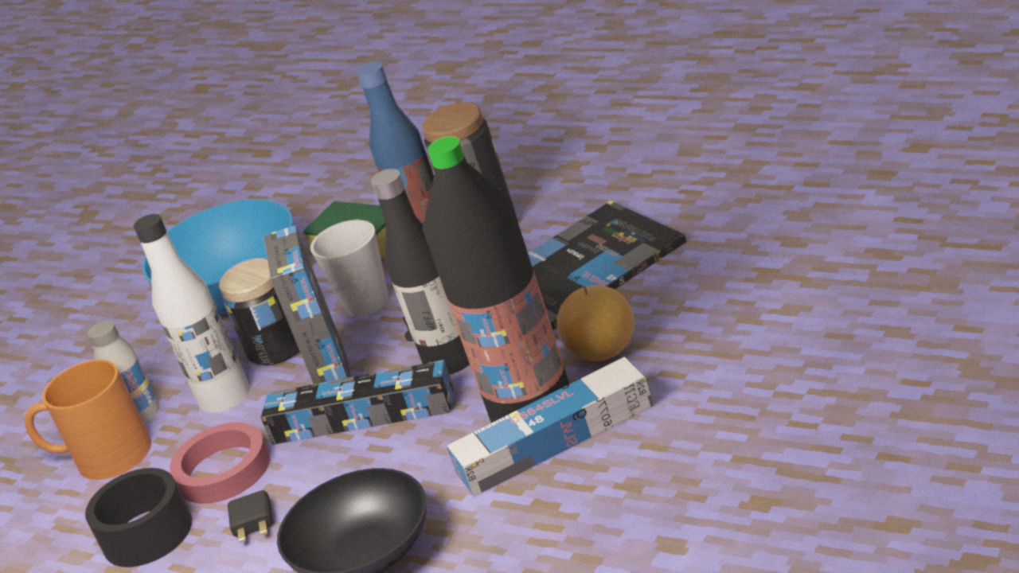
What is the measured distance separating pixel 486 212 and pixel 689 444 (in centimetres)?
29.3

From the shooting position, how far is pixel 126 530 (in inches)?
72.50

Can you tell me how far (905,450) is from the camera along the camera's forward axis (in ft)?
5.576

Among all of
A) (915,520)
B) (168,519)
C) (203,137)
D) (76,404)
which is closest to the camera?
(915,520)

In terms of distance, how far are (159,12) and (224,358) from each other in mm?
1201

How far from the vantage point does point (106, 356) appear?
2.034 meters

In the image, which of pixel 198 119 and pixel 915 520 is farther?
pixel 198 119

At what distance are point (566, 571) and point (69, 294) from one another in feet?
3.089

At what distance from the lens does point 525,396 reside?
1.849 meters

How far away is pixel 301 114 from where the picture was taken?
261.9cm

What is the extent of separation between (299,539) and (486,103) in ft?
2.825

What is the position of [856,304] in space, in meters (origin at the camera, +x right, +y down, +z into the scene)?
(0.349, 0.018, 1.902)

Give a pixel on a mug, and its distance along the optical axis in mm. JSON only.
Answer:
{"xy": [92, 420], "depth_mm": 1968}

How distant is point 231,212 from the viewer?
7.536 ft

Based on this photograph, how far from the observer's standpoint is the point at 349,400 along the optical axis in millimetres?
1937

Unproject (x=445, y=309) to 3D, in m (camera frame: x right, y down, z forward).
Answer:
(-0.066, 0.023, 1.957)

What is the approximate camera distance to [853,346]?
184.7 centimetres

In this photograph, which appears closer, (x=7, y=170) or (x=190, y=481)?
(x=190, y=481)
